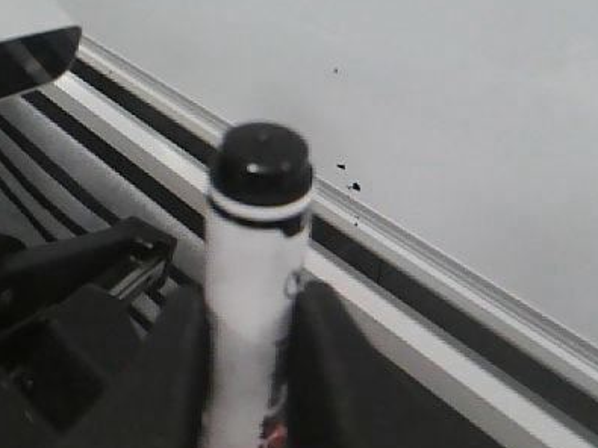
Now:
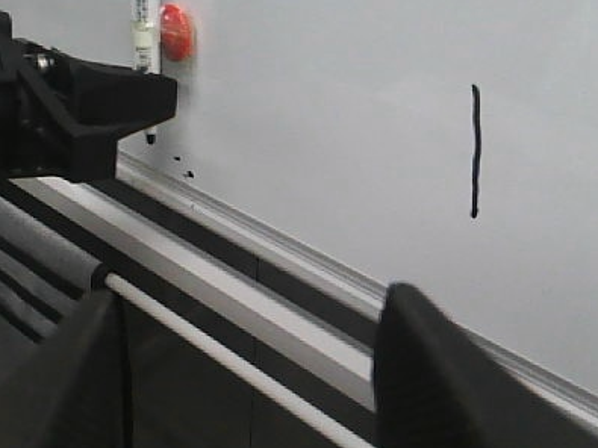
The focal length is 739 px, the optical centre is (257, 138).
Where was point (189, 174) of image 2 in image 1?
[355, 187]
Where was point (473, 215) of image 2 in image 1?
out of view
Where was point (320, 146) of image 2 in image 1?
[553, 179]
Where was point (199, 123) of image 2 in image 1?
[377, 130]
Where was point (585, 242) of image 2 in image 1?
out of view
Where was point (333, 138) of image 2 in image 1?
[576, 173]
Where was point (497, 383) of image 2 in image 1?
on the gripper
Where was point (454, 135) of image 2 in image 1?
out of view
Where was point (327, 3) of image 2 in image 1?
out of view
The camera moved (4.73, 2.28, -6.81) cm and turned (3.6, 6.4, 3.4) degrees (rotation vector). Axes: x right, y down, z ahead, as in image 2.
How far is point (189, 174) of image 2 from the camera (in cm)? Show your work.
Match in image 1: (355, 187)
Lens distortion: small
Corrected for the turn = (355, 187) rotated by (-3.6, -6.4, -3.4) degrees = (276, 230)
Parallax in x = 276 - 189 = 87 px
Pixels from centre = 276 - 257 = 19 px
Depth = (focal length * move right - pixels from centre * move ahead) / parallax = (739 * 4.73 - 19 * (-6.81)) / 87 = (3495.47 - (-129.39)) / 87 = 3624.86 / 87 = 41.7 cm
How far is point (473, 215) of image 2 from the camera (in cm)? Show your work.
Match in image 1: out of view, so can't triangulate
Estimated depth ≈ 30.0 cm
